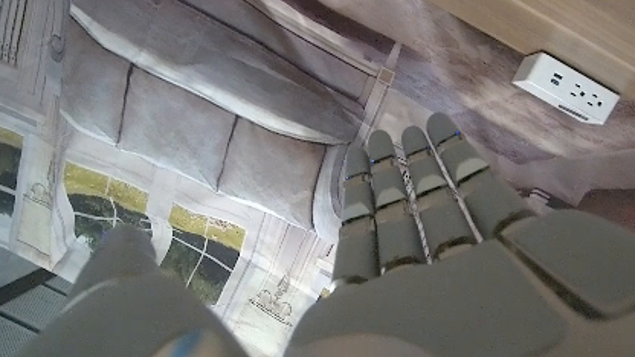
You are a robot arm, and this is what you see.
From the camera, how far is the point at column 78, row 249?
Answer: About 82.4cm.
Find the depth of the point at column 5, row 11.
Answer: About 75.0cm.
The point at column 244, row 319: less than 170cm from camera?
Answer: Yes.
